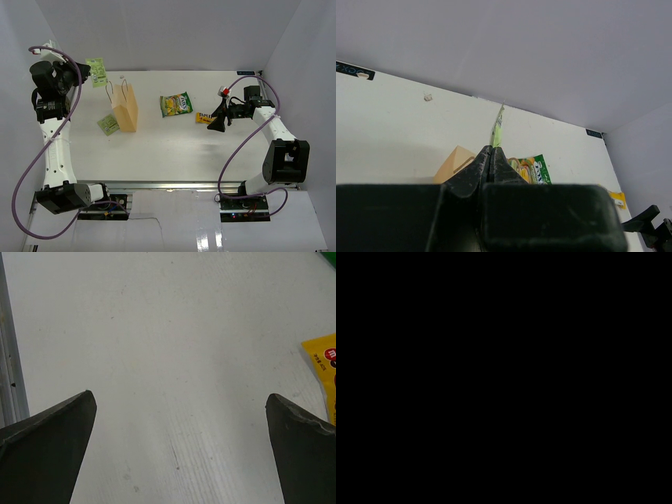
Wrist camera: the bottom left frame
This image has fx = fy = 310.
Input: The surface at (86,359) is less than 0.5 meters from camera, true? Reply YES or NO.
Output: YES
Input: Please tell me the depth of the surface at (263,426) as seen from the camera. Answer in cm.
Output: 27.9 centimeters
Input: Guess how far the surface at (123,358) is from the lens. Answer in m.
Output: 0.345 meters
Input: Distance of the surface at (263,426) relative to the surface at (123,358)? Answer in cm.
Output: 16.6 centimeters
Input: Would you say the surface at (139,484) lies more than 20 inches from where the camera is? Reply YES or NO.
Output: NO
